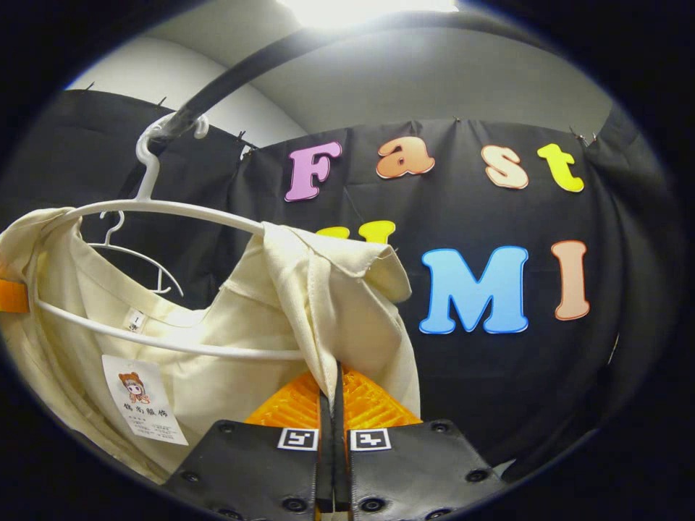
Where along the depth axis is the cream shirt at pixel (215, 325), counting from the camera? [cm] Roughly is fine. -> 14 cm
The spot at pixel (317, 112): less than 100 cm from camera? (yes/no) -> no
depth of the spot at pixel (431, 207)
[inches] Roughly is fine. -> 29 in
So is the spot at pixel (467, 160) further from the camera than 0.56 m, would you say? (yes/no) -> yes
